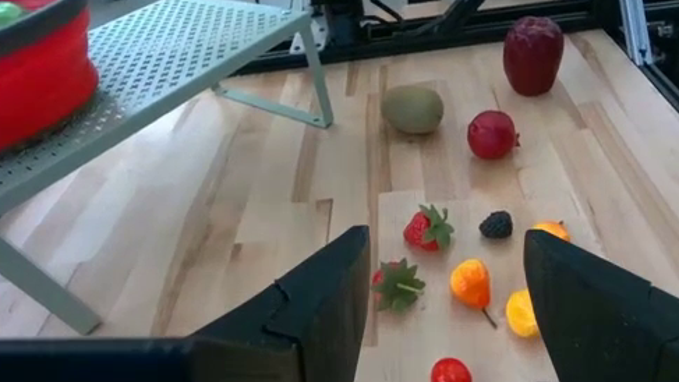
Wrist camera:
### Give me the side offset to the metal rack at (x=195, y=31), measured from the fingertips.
21.7 cm left

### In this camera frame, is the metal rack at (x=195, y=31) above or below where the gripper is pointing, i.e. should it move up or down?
up

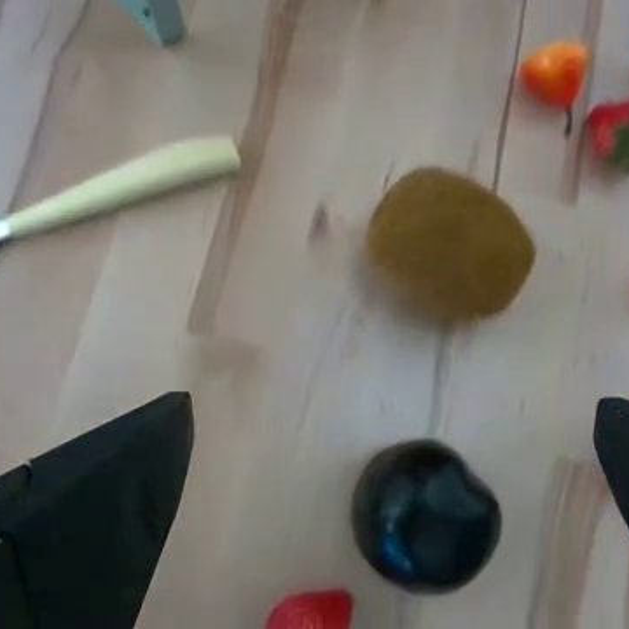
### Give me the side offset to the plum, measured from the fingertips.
1.9 cm right

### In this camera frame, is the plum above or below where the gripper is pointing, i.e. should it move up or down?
down

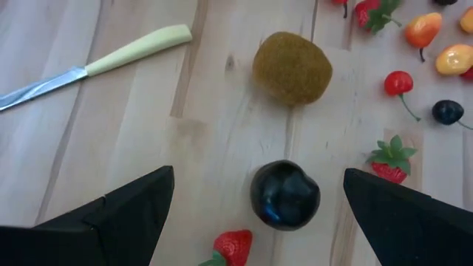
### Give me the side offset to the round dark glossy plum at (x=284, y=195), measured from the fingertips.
2.5 cm right

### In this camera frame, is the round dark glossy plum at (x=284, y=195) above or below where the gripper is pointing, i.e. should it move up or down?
down

